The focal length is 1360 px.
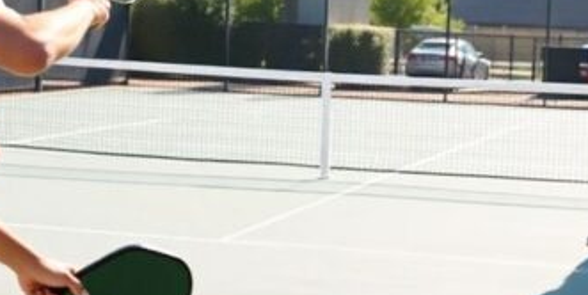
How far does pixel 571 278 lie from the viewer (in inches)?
293

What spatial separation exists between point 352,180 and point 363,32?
14824 millimetres

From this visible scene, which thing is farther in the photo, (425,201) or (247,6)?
(247,6)

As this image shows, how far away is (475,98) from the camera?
23.5 meters

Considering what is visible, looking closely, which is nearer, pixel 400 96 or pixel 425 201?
pixel 425 201

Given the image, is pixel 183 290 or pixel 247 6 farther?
pixel 247 6

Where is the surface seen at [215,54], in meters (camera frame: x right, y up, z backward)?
(-1.41, 1.70, -24.83)

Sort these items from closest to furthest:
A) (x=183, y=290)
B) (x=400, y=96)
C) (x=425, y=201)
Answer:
(x=183, y=290), (x=425, y=201), (x=400, y=96)

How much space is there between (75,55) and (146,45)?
110 inches

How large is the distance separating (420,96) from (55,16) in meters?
20.3

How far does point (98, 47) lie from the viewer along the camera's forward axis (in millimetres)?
24192

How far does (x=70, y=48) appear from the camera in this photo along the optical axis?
96.4 inches

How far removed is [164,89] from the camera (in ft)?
78.9

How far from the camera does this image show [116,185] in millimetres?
10790

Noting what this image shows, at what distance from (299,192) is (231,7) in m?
14.4

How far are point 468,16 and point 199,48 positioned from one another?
103ft

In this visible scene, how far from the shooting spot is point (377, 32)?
26.5 metres

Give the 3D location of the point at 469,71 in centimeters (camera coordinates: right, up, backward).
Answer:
(344, 148, -2647)

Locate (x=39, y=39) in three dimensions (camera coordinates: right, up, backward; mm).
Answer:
(-436, 186, -2377)

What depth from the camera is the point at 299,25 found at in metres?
24.3

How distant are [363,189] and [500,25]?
4040 cm

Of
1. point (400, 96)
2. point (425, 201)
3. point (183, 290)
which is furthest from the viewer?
point (400, 96)

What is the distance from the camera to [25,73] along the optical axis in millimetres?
2369
